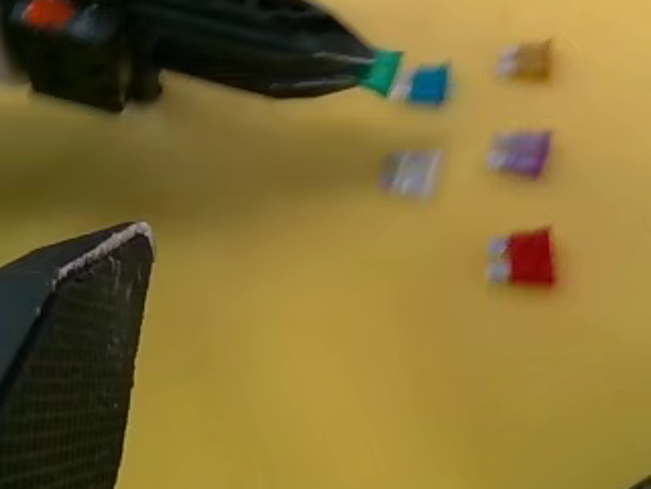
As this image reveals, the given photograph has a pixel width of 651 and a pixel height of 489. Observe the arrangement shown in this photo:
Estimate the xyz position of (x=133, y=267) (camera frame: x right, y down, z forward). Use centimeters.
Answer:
(-2.3, 0.3, 9.8)

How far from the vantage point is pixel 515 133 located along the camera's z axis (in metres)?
0.267

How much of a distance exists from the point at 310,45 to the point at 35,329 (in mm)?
189

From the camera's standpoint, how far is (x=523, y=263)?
0.758ft

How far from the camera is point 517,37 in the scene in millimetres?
299

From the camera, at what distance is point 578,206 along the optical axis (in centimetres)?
24.3

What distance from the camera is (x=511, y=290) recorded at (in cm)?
22.8

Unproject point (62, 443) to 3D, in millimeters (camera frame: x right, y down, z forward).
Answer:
(-24, 18, 73)

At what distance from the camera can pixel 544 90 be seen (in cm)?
27.8

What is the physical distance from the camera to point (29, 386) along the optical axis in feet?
0.221

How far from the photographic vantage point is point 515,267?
0.231 metres

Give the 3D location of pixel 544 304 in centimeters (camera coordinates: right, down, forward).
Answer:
(6.1, 1.7, 22.2)

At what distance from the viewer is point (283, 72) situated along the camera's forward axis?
0.811ft
